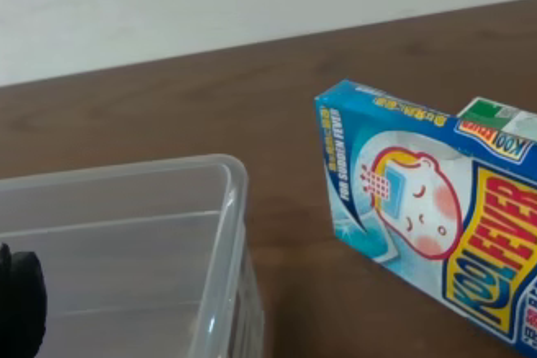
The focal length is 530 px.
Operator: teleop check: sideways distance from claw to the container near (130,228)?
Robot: 91 mm to the left
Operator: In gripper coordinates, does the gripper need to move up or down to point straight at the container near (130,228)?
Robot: down
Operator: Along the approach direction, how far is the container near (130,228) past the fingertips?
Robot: 151 mm
